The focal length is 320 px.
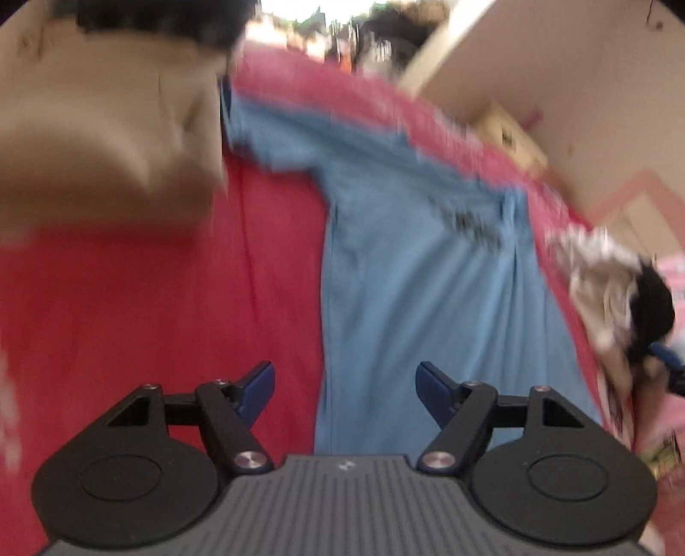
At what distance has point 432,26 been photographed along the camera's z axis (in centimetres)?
144.0

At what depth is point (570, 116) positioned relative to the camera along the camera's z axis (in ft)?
4.627

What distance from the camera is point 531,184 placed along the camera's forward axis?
3.062ft

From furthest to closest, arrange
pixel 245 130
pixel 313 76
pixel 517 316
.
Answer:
pixel 313 76 → pixel 517 316 → pixel 245 130

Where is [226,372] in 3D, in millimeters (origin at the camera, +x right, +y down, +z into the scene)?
(-74, 50, 183)

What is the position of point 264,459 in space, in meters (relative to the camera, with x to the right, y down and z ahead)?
(-0.018, 0.036, 0.060)

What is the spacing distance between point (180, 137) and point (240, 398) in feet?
0.650

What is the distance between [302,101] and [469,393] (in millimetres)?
456

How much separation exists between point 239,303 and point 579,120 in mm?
2140

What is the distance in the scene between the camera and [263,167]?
0.969 feet

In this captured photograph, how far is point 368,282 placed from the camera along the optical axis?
0.921ft

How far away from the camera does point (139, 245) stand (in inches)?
7.52

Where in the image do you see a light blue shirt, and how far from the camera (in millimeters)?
(411, 274), 311 millimeters

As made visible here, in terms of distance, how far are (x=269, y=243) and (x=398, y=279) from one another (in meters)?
0.123

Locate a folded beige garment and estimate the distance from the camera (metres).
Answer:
[103,128], 0.149 metres

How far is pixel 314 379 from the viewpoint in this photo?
213 millimetres

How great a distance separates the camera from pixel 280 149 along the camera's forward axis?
0.307 m

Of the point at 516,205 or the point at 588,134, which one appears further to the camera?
the point at 588,134

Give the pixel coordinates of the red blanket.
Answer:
(150,308)

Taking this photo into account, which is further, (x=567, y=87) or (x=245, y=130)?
(x=567, y=87)
